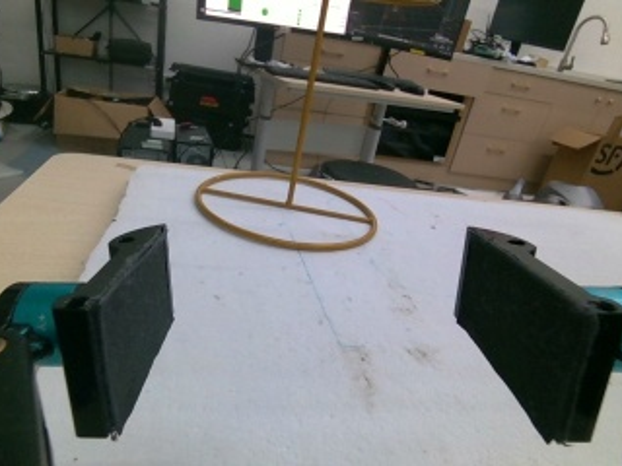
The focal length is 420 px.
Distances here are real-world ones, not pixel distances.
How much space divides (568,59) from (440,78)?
4.182ft

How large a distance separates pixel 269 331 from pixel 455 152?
2.976m

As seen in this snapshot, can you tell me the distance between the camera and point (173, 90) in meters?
2.617

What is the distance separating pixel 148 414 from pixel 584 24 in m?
3.914

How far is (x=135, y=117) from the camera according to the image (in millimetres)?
2247

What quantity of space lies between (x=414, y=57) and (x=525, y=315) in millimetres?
2762

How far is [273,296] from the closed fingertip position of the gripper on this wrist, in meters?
0.143

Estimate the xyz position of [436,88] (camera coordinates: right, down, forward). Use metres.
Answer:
(0.770, -0.899, 2.688)

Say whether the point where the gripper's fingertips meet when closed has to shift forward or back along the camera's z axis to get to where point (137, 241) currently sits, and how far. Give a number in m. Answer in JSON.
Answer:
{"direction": "back", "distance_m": 0.030}

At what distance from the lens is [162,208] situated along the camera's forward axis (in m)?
0.331

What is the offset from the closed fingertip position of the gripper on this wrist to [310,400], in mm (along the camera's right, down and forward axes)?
(0, 66, 71)

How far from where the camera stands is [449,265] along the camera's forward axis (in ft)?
1.116

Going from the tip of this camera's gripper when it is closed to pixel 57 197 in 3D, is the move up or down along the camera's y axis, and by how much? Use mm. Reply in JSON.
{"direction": "up", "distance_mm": 39}

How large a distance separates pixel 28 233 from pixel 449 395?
0.972 feet

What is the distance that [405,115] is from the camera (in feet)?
9.238

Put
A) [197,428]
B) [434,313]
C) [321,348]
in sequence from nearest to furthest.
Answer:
[197,428], [321,348], [434,313]

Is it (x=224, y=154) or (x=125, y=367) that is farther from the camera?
(x=224, y=154)

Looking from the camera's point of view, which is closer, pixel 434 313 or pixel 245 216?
pixel 434 313

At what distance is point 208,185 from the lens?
39.0cm

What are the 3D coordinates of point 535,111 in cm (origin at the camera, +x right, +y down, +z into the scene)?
(148.6, -81.0, 293.5)

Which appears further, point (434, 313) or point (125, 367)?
point (434, 313)

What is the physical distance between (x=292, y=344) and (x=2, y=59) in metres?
3.259

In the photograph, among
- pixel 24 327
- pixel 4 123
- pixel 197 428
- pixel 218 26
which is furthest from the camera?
pixel 218 26

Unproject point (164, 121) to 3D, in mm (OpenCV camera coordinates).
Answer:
(-598, -454, 1668)

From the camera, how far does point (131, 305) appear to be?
0.073 meters

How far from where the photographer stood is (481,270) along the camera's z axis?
102mm

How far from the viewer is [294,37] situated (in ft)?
7.909
